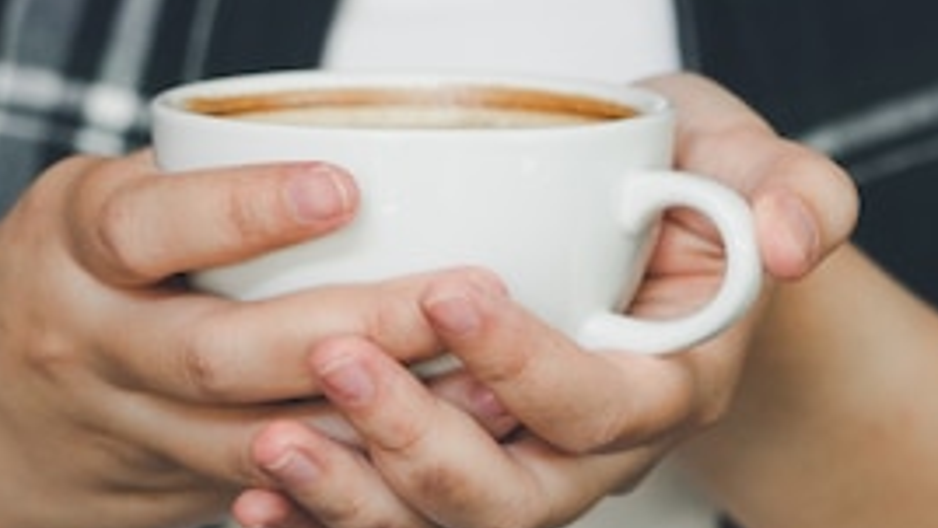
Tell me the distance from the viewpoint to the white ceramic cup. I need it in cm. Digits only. 80.4
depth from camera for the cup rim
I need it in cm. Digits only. 85.4
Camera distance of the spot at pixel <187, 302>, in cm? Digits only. 84.1
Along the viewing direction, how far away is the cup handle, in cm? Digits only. 81.5
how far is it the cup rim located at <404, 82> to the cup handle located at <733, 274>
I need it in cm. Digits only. 8.1
